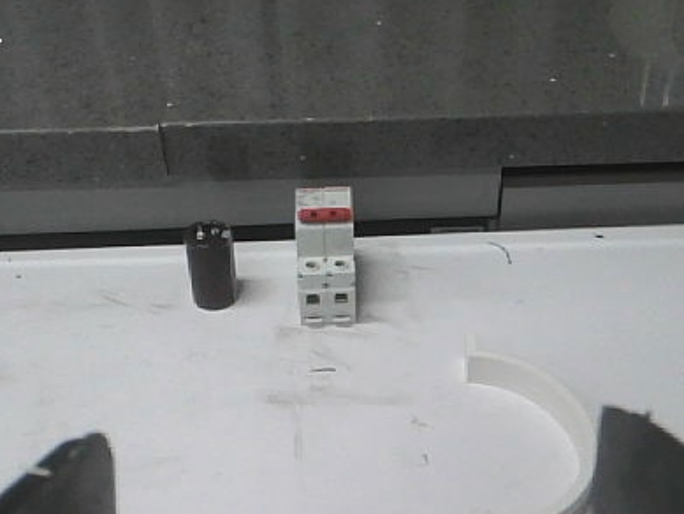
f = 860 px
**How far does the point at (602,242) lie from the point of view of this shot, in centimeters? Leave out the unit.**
60.6

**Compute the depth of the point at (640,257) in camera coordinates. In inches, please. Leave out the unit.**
23.2

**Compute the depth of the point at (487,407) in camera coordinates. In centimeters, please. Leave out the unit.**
48.4

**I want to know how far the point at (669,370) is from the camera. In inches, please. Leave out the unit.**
19.8

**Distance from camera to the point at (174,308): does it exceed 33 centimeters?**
yes

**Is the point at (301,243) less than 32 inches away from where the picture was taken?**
yes

